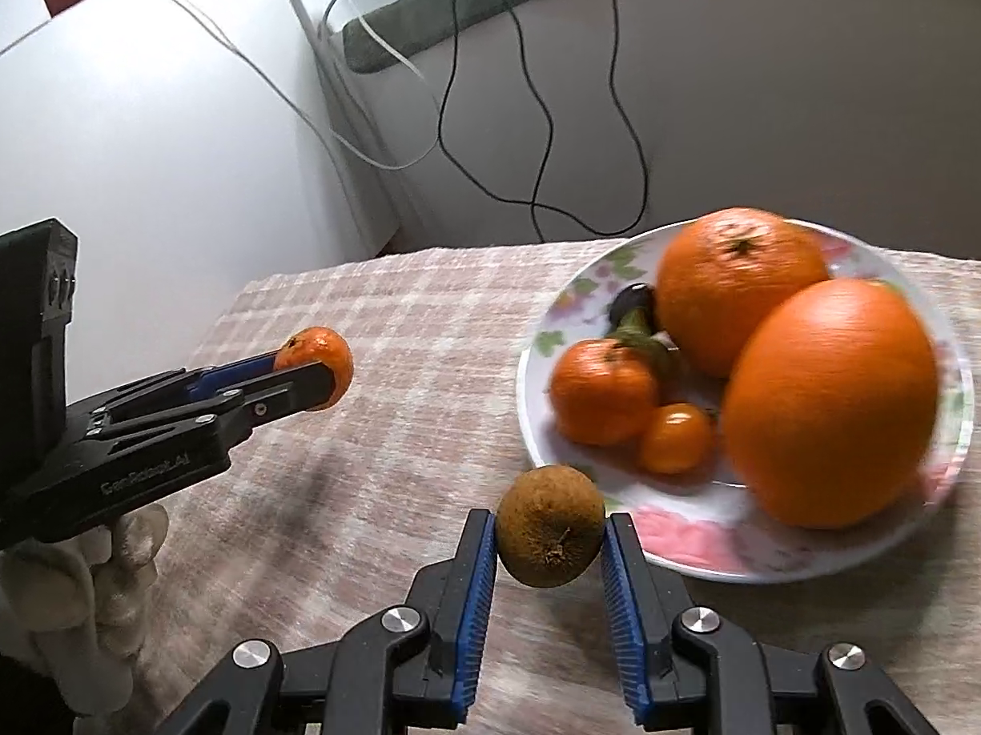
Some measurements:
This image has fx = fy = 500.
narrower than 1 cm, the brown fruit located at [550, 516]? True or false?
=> false
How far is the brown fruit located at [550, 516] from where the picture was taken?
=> approx. 11.2 cm
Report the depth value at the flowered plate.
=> approx. 14.6 cm
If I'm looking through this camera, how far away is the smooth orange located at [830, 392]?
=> approx. 10.4 cm
